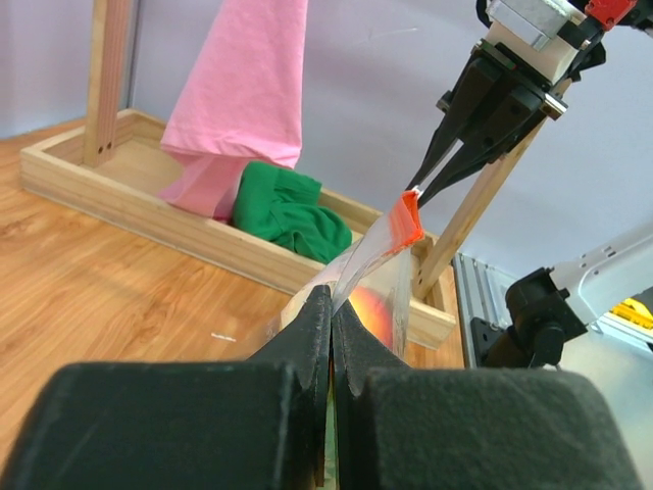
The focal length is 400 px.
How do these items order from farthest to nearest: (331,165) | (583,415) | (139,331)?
1. (331,165)
2. (139,331)
3. (583,415)

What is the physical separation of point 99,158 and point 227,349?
36.2cm

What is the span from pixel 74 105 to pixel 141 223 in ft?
1.11

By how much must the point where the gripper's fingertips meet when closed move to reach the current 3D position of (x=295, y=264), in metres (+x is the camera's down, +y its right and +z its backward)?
(0.002, -0.045, -0.343)

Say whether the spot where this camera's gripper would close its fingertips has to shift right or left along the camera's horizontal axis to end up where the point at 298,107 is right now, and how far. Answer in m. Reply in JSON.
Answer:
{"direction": "left", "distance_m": 0.028}

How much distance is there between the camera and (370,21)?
64.6cm

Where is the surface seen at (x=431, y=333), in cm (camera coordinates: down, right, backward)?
(11.1, 12.9, -52.2)

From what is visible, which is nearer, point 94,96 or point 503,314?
point 94,96

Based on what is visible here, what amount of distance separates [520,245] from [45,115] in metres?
0.87

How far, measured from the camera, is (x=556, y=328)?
44.8 centimetres

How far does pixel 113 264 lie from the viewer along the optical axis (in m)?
0.45

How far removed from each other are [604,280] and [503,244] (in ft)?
1.23

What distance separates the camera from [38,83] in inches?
23.07

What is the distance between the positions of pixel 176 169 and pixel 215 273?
24.0 cm

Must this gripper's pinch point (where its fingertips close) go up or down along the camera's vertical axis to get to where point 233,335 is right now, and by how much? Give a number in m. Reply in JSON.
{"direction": "down", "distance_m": 0.075}

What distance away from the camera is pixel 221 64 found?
32.6cm

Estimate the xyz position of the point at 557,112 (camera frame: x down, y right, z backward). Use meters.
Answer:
(-0.096, 0.159, -0.279)

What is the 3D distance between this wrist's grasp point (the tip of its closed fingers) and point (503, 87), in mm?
226

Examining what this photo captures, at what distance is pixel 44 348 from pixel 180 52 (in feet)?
1.91

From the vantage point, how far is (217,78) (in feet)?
1.08

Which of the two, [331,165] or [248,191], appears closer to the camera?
[248,191]

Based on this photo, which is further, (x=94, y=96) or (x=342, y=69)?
(x=342, y=69)

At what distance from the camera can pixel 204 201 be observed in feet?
1.52

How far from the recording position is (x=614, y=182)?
71.2 cm

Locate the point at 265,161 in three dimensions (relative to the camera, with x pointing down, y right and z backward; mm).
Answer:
(-76, -59, -351)

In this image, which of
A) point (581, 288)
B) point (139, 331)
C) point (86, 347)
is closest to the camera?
point (86, 347)

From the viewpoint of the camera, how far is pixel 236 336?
1.412 feet
